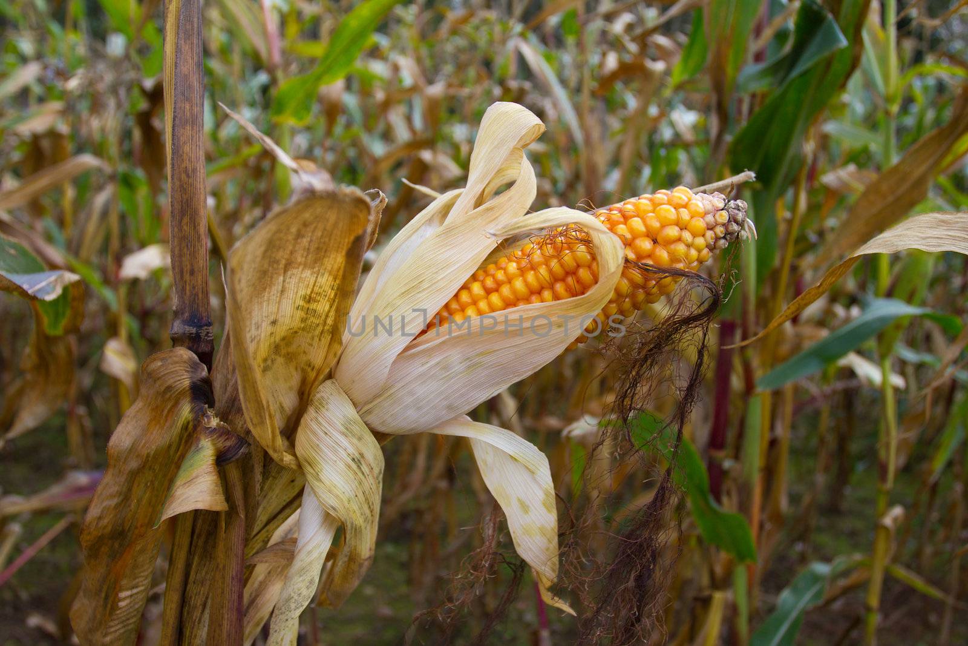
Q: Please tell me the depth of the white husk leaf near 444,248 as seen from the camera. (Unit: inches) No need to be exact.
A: 14 inches
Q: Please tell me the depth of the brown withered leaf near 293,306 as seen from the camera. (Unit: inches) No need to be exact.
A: 12 inches
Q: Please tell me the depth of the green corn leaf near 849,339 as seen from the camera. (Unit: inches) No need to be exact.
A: 25 inches
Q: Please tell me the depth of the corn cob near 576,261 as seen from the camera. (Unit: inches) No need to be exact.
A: 14 inches
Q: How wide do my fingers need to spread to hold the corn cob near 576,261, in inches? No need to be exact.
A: 2 inches
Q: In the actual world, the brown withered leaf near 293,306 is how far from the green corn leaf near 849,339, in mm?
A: 497 millimetres
